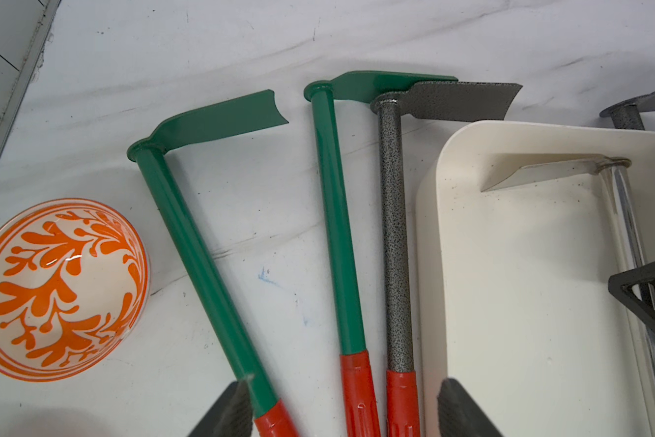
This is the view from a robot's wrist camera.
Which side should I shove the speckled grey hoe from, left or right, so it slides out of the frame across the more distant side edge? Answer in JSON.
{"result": "right"}
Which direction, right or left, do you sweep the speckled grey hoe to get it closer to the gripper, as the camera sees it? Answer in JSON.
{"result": "left"}
